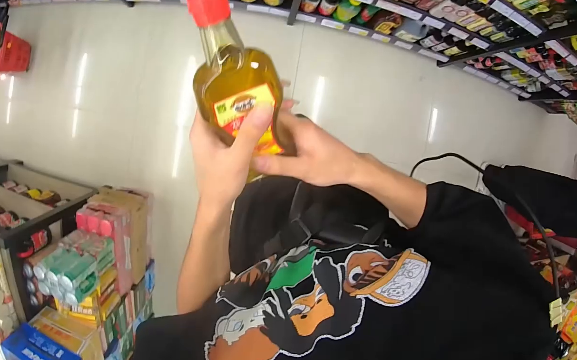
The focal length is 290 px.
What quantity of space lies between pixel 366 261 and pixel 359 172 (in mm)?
110

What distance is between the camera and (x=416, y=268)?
26.8 cm

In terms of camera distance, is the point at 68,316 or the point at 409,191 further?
the point at 68,316

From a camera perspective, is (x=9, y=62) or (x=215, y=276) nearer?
(x=215, y=276)

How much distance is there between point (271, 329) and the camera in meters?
0.274

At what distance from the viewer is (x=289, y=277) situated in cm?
35.9

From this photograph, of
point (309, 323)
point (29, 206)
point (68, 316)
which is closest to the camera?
point (309, 323)

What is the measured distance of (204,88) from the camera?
226 mm

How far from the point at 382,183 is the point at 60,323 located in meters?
1.157

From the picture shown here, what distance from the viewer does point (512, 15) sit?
61.9 cm

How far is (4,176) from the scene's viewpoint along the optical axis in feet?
3.347

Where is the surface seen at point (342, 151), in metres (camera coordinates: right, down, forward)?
(0.065, -0.033, 0.345)

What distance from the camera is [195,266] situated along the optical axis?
356mm

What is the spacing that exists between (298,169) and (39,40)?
182.0 cm

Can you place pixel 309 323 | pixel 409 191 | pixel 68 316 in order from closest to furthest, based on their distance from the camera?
pixel 309 323, pixel 409 191, pixel 68 316

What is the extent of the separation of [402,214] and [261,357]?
0.259 m

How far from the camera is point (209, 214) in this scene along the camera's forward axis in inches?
12.40

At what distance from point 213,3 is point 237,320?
329 mm

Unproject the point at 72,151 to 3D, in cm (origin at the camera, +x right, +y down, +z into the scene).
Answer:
(-127.5, -12.9, 138.3)

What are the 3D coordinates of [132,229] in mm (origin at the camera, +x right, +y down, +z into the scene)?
(-658, 229, 1112)

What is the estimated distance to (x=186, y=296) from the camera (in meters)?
0.378

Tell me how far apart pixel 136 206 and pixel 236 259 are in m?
0.825
